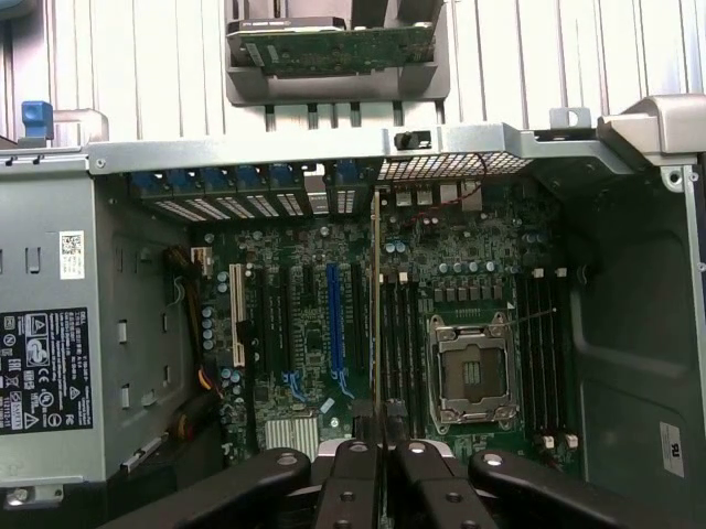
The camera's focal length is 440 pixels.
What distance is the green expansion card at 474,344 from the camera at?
37.7 centimeters
